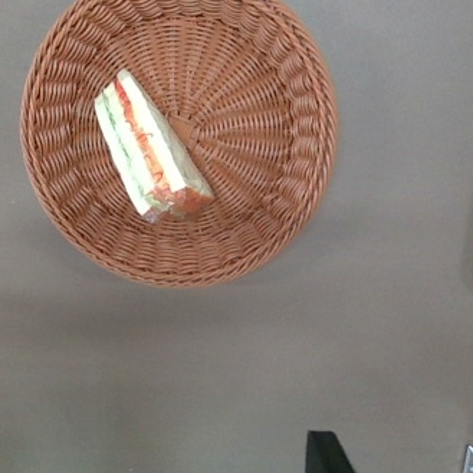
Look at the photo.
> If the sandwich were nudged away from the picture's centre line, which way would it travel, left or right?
left
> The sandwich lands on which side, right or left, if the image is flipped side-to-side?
right
